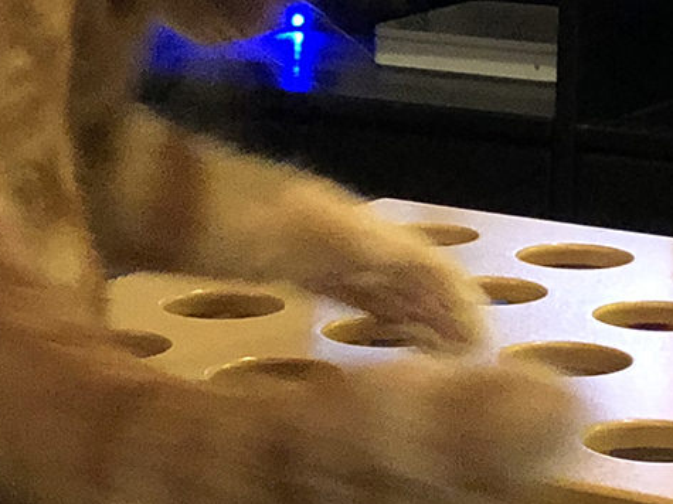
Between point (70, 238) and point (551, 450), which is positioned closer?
point (551, 450)

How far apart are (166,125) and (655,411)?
0.94 feet

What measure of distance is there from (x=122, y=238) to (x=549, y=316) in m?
0.36

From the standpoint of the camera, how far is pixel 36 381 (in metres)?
0.50

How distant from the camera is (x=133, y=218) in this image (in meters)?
0.73

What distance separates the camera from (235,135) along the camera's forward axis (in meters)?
0.85

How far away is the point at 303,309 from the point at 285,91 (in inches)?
62.2

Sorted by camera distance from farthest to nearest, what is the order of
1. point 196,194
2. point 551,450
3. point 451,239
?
point 451,239
point 196,194
point 551,450

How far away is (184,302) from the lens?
106 cm

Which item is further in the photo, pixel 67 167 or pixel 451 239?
pixel 451 239

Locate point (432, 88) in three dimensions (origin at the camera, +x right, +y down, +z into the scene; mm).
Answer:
(119, -201, 2570)

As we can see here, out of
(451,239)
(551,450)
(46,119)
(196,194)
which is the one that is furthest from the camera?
(451,239)

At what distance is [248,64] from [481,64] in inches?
67.4

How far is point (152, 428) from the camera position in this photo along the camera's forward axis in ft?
1.60

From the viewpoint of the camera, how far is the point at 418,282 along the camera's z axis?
765 millimetres

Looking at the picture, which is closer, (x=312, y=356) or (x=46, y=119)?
(x=46, y=119)

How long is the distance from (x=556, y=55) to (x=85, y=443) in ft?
6.87

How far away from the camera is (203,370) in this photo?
933mm

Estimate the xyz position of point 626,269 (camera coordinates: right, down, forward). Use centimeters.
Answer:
(16, 1, 113)

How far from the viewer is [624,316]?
107 centimetres

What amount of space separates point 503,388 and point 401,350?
35 cm

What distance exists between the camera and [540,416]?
458mm

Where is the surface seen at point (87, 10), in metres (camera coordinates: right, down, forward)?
(-0.08, -0.07, 0.63)
